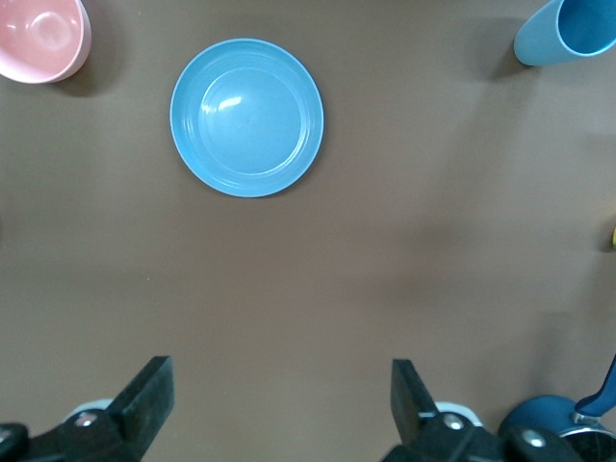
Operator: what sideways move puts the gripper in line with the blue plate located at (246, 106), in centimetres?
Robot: About 7.1 centimetres to the left, I think.
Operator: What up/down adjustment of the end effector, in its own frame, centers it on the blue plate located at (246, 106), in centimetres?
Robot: In the gripper's frame, the vertical correction needed to align with the blue plate located at (246, 106) is 18.9 centimetres up.
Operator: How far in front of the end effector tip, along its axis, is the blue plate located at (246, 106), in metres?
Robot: The blue plate located at (246, 106) is 0.358 metres ahead.
